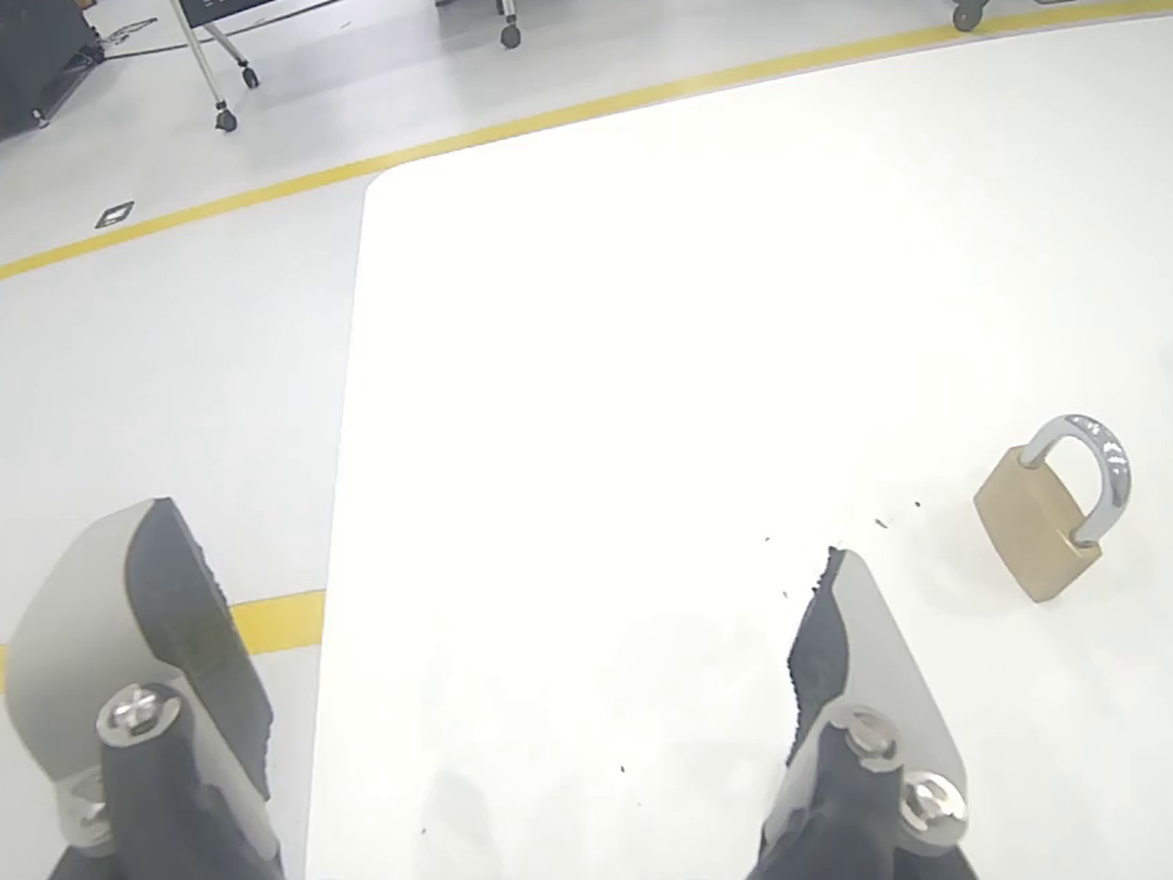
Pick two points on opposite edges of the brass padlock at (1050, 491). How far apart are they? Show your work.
Real span ≈ 4.5 cm
Opposite edges: (1012, 447), (1100, 548)
Span in the image = √((1100 - 1012)² + (548 - 447)²) = 134 px
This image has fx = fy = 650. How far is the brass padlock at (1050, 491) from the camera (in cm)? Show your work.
Depth = focal length × real span / span in the image = 650 × 4.5 / 134 = 21.8 cm
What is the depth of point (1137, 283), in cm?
28.0
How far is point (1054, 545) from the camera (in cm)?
21.1
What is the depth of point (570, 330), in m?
0.328
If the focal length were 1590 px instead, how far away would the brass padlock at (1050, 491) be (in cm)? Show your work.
Depth = focal length × real span / span in the image = 1590 × 4.5 / 134 = 53.4 cm
